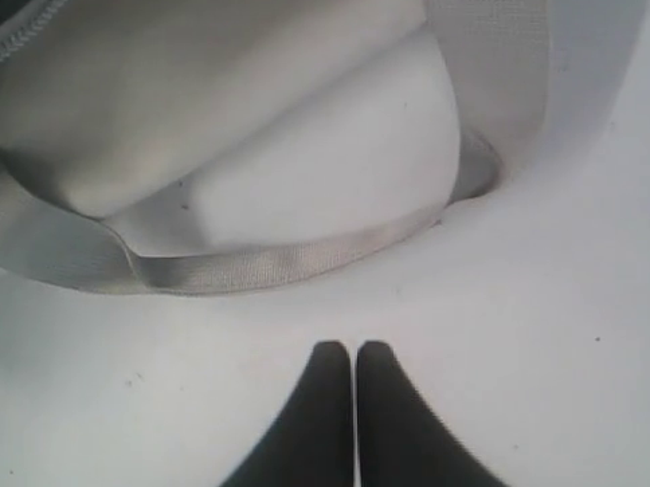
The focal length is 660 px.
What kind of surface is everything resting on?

A white, lightly speckled surface

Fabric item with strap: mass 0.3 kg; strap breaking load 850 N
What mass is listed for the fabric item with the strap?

The listed mass of the fabric item is 0.3 kg.

what's the real distance the spot at pixel (262, 205) to the webbing strap near (270, 263)
Reply in plain English.

About 23 mm, straight-line.

At what distance from the camera does the spot at pixel (140, 427) appear? Reply in plain English.

The camera is 303 mm from the spot at pixel (140, 427).

what is distance of the webbing strap near (270, 263) to the camera
Reply in plain English.

It's 261 mm away.

Judging by depth only, is the spot at pixel (468, 95) nearer to the viewer than the spot at pixel (262, 205)?

yes

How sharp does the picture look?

The picture looks rather soft and slightly blurry, with little fine detail.

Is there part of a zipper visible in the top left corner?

Yes, a bit of a zipper can be seen in the top left corner.

